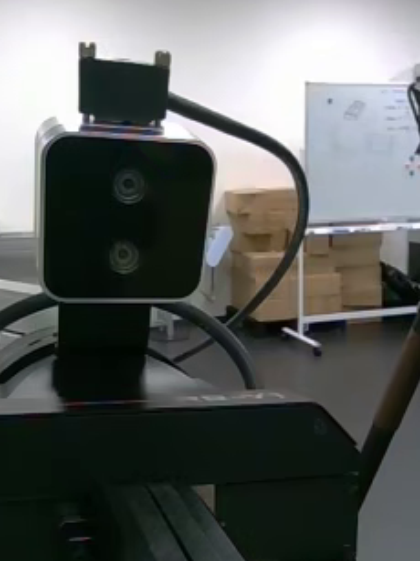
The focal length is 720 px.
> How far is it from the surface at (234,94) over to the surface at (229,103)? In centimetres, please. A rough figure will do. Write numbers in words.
Eight centimetres
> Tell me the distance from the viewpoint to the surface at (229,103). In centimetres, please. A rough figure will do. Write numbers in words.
Five hundred forty-six centimetres
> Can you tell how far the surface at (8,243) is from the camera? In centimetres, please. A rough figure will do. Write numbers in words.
Five hundred centimetres
